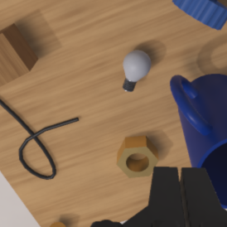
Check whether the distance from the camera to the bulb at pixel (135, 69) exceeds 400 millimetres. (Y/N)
N
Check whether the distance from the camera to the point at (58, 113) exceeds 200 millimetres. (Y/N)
Y
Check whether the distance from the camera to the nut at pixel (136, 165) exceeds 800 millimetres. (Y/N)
N
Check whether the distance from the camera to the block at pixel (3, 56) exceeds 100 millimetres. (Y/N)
Y
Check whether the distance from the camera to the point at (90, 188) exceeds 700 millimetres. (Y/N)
N
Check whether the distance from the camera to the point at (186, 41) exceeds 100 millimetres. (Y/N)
Y
